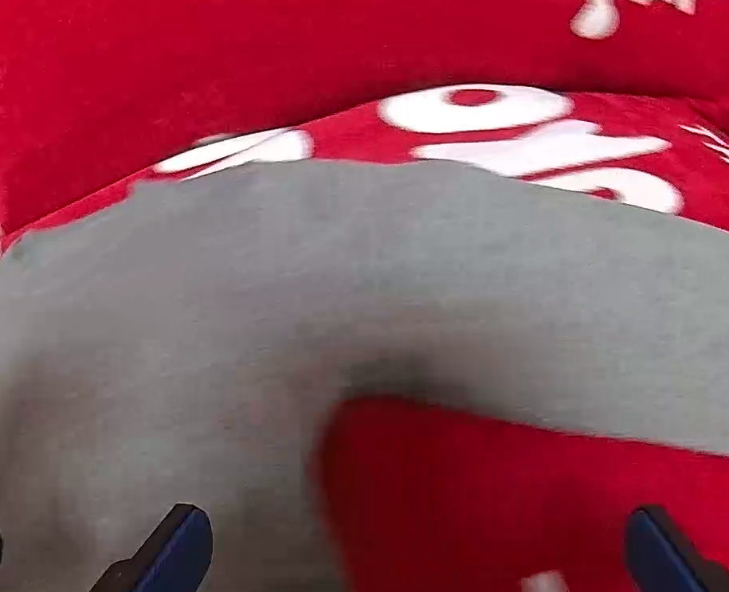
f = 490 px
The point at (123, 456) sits 175 mm from the camera.
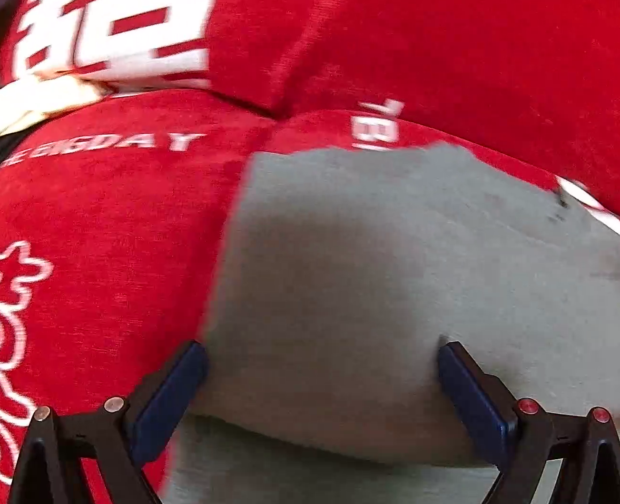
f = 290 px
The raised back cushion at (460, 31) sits 151 mm from the camera.
